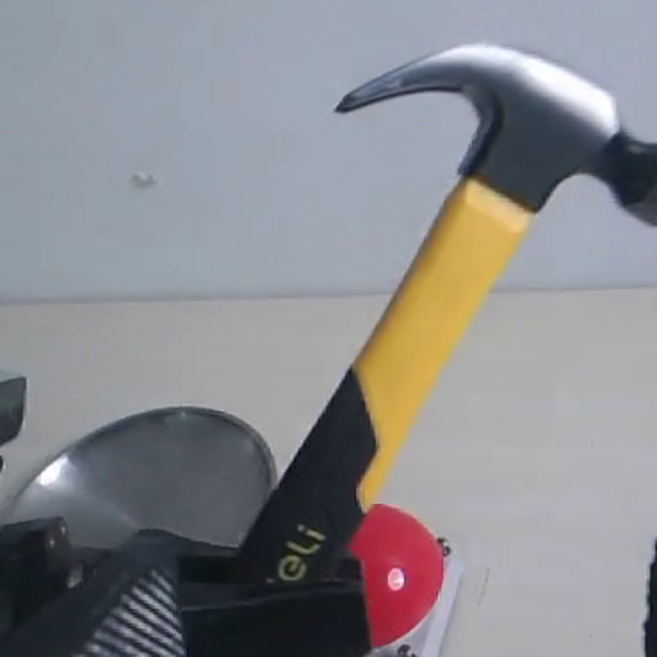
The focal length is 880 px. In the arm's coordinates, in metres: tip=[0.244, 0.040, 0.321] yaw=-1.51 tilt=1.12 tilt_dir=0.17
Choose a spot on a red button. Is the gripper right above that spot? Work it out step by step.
Red button: pixel (397, 577)
Going straight down, the gripper lands: below the image
Offset right in the image ≈ -0.071 m
Offset up in the image ≈ 0.182 m
Image right, in the arm's axes = (cos(yaw), sin(yaw)) = (cos(-1.51), sin(-1.51)) = (0.061, -0.998)
Image up, in the arm's axes = (-sin(yaw), cos(yaw)) = (0.998, 0.061)
Move = offset right × image right + offset up × image up = -0.071 × (0.061, -0.998) + 0.182 × (0.998, 0.061) = (0.177, 0.082) m
New position = tip + move = (0.244, 0.040) + (0.177, 0.082) = (0.421, 0.122) m
Distance to move = √(0.177² + 0.082²) = 0.195 m
Lined up (within 0.02 m)? 0.195 ≥ 0.02, so no
